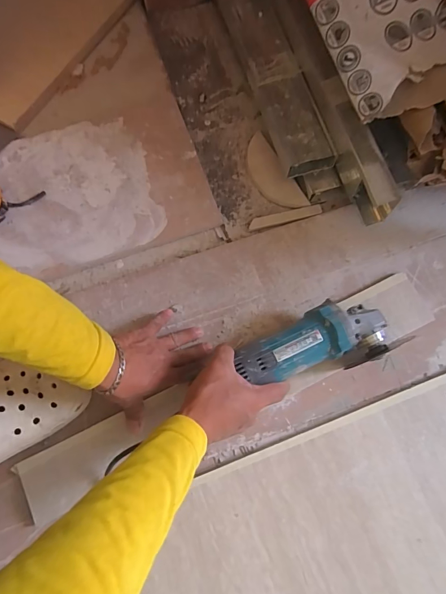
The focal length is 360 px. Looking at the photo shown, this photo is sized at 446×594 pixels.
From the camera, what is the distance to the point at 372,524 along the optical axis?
45.6 centimetres

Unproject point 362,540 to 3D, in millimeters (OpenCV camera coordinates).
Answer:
(173, 301, 451)

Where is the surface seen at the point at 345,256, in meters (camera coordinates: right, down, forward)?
(0.189, -0.062, 0.564)

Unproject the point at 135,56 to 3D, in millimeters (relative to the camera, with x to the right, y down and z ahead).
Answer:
(-166, -457, 692)

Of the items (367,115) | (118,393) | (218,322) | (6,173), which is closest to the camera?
(118,393)

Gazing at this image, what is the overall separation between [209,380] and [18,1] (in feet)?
2.696

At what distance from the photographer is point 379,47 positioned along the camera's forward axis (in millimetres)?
437

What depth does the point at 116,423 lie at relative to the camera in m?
0.480

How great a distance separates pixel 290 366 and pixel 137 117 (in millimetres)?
490

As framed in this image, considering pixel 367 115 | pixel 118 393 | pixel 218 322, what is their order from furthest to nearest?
pixel 218 322 → pixel 367 115 → pixel 118 393

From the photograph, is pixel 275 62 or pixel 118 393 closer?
pixel 118 393

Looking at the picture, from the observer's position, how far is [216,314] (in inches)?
21.02

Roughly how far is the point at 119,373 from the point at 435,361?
17.29 inches

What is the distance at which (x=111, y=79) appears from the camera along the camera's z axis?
0.682 m

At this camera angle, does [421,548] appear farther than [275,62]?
No

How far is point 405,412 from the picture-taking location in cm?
49.5

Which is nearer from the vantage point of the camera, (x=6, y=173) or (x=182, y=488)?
(x=182, y=488)

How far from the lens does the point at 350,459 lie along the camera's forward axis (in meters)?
0.478

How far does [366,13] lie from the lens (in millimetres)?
432

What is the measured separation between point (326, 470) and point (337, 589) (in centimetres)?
13.0

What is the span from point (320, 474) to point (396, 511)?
0.334 feet

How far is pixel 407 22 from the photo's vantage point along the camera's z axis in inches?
17.79

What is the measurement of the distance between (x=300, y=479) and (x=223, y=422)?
160mm
